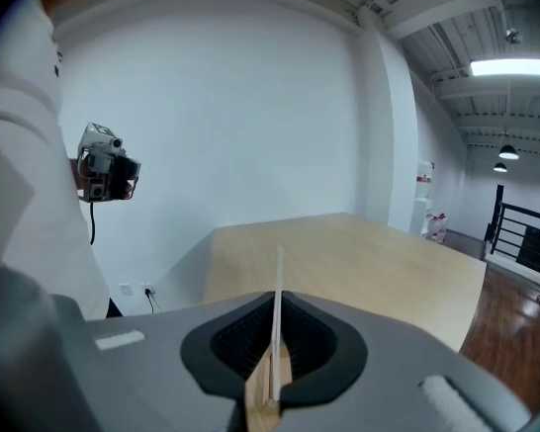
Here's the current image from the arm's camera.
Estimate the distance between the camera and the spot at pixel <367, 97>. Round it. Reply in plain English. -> The camera's distance to the spot at pixel <367, 97> comes out to 0.96 m.
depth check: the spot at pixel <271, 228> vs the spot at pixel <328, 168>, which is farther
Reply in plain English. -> In this photo, of the spot at pixel <271, 228> and the spot at pixel <328, 168>, the more distant one is the spot at pixel <328, 168>.
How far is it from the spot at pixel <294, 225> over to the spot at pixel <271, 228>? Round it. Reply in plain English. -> The distance separating the spot at pixel <294, 225> and the spot at pixel <271, 228> is roughly 0.15 m.
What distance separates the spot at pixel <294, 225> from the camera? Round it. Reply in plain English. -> The depth of the spot at pixel <294, 225> is 0.91 m.
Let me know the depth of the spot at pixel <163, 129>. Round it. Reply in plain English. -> The spot at pixel <163, 129> appears at a camera distance of 0.70 m.
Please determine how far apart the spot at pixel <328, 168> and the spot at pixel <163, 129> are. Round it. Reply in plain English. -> The estimated distance from the spot at pixel <163, 129> to the spot at pixel <328, 168> is 1.10 m.
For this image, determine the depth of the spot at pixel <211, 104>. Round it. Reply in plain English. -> The camera sees the spot at pixel <211, 104> at a depth of 0.73 m.
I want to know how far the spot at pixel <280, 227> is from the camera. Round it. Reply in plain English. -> Judging by eye, the spot at pixel <280, 227> is 0.89 m from the camera.
